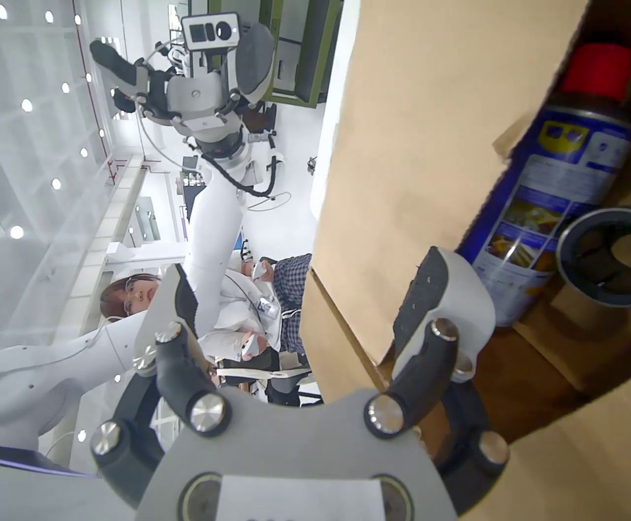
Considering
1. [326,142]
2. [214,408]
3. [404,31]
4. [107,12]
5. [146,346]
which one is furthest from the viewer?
[107,12]

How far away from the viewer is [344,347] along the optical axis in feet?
0.63

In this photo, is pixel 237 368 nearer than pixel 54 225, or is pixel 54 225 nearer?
pixel 237 368

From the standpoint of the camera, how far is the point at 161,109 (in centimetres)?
22.4

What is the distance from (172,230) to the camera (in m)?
5.54

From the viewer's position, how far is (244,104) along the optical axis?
230 mm

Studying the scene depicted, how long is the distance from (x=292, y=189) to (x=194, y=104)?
7.242ft

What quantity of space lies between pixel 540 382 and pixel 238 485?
0.24 m

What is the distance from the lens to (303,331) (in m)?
0.28

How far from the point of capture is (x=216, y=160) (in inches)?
12.37

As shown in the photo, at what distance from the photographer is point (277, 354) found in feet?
3.95

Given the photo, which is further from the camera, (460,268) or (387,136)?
(387,136)

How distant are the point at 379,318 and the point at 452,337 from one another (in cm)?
9.0

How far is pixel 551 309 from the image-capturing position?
0.578 ft

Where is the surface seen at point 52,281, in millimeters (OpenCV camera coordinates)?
(-4389, 528, 3746)

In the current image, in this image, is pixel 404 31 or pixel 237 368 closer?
pixel 404 31

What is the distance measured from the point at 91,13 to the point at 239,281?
6213 millimetres

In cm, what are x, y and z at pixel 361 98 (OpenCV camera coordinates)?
(3.3, -9.5, 14.3)

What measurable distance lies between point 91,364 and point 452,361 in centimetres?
50.6

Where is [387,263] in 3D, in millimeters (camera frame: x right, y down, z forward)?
(48, 8, 144)

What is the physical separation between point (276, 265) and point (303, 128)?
155.0 cm

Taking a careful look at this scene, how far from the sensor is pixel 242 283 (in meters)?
0.98

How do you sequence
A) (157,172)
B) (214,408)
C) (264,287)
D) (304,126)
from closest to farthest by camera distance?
(214,408), (264,287), (304,126), (157,172)
